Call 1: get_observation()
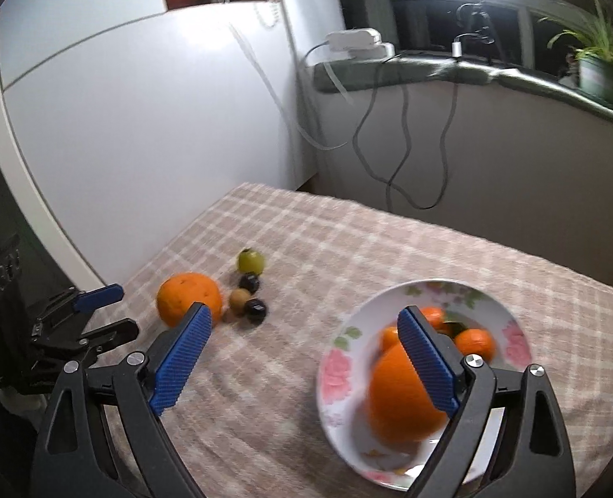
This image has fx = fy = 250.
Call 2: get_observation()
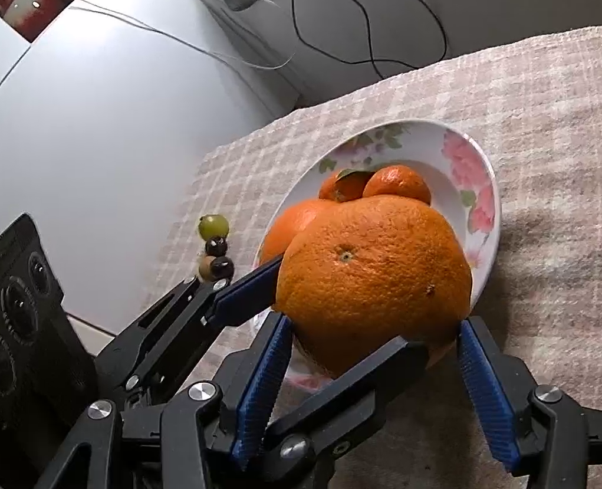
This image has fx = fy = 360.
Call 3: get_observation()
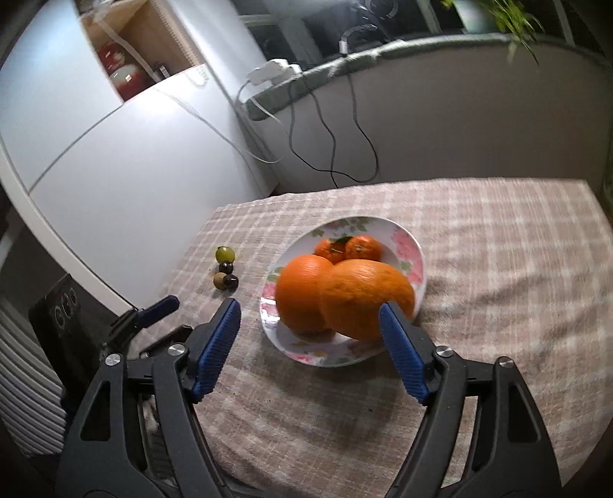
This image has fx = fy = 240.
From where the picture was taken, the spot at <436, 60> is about 35 cm away.
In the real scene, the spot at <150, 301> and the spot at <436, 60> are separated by 86 cm, point to point.
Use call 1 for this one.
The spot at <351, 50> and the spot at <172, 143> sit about 46 cm from each other.
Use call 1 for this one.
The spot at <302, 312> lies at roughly 26 cm from the camera.
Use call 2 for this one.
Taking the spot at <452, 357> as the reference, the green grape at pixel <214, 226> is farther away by 24 cm.
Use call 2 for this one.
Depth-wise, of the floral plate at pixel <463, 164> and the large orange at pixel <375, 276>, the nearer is the large orange.
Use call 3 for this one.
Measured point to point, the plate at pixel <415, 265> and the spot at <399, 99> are 46 cm apart.
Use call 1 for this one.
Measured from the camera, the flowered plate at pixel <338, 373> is 18 cm away.
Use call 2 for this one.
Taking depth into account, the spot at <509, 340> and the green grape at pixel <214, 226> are 33 cm apart.
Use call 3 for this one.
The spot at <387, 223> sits 25 cm from the camera.
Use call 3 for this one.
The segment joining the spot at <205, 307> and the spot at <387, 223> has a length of 29 cm.
